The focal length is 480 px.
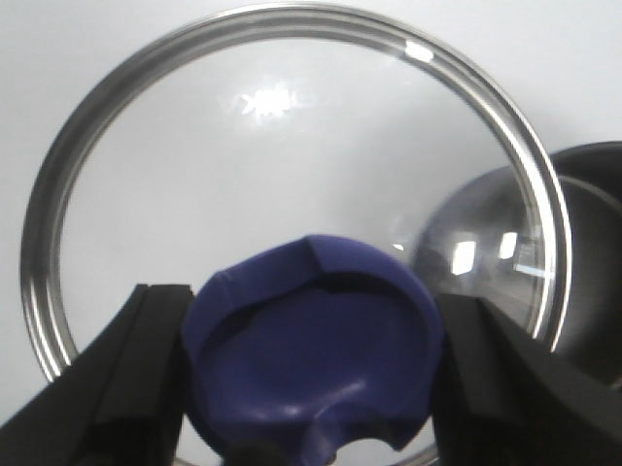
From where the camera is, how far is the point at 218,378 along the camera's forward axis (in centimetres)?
9.2

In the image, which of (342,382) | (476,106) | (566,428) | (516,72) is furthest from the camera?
(516,72)

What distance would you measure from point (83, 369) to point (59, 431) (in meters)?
0.012

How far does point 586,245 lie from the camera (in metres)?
0.298

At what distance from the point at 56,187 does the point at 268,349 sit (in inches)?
4.31

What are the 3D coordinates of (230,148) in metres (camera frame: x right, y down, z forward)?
(-0.054, -0.042, 0.316)

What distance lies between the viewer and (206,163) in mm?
315

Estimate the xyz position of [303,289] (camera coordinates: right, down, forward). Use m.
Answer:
(-0.002, 0.015, 0.092)

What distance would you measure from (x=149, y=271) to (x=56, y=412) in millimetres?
256

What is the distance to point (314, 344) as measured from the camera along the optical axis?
0.307 feet

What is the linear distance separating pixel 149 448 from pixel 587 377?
72 millimetres

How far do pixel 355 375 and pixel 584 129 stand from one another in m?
0.270

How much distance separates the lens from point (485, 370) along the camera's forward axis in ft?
0.287

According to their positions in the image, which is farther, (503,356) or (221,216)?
(221,216)

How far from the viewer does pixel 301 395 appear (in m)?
0.092

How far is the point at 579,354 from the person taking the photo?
0.296 meters

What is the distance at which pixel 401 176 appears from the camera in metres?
0.320

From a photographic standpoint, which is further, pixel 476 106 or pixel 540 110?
pixel 540 110

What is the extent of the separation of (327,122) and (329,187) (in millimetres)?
43

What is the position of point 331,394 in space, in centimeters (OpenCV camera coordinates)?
(0.4, 3.5, 9.2)

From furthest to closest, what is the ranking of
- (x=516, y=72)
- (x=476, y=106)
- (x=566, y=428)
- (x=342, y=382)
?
(x=516, y=72), (x=476, y=106), (x=342, y=382), (x=566, y=428)

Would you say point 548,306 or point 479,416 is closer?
point 479,416

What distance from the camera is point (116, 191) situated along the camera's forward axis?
305 millimetres
